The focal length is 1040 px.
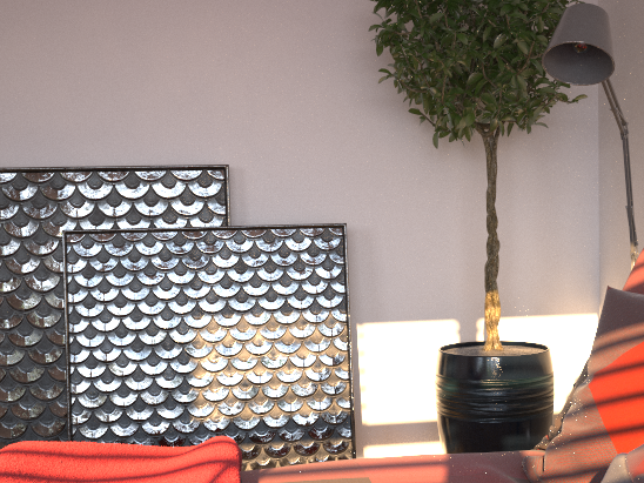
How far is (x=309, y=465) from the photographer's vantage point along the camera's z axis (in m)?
2.15

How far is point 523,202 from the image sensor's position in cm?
416

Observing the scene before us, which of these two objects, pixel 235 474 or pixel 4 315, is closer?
pixel 235 474

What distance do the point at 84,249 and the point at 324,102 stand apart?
1.06 meters

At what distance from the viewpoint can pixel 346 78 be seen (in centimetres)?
406

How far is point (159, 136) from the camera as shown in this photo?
3.98m

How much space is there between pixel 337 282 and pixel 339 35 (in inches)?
37.7

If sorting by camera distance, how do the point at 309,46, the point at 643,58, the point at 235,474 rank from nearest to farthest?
1. the point at 235,474
2. the point at 643,58
3. the point at 309,46

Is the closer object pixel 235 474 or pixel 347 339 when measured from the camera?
pixel 235 474

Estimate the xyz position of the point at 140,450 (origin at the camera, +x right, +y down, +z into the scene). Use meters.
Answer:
(-0.38, 0.44, 2.22)

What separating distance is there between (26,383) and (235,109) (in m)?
1.27

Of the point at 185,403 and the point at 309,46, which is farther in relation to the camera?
the point at 309,46

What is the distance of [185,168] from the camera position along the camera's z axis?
12.8 ft

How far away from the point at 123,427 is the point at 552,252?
1810 millimetres

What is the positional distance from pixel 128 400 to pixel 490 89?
67.1 inches

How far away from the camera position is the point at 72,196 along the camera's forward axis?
3867mm

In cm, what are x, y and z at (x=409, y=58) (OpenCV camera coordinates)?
(30, -62, 356)

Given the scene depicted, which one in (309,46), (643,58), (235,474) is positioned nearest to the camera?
(235,474)

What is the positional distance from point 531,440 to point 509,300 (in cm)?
72

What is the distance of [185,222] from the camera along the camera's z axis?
3.91 metres

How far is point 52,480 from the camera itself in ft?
6.23

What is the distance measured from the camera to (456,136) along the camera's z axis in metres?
3.84

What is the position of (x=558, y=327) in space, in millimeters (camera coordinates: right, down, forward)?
(969, 351, 4195)
